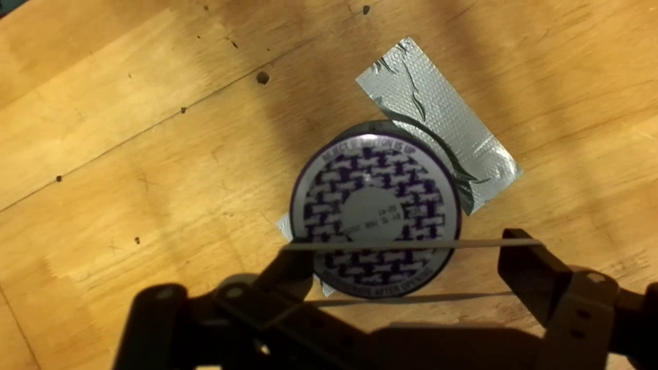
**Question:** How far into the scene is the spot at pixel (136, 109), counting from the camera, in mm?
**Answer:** Maybe 306 mm.

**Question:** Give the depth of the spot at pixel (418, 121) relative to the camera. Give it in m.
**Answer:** I'd estimate 0.273 m.

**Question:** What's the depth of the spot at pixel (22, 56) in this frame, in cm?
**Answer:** Roughly 32.0 cm.

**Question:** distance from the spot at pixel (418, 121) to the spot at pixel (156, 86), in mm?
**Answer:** It comes to 209 mm.

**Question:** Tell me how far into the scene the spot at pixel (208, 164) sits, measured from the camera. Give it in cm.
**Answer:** 30.0 cm, roughly.

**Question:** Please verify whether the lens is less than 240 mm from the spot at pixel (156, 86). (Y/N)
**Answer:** N

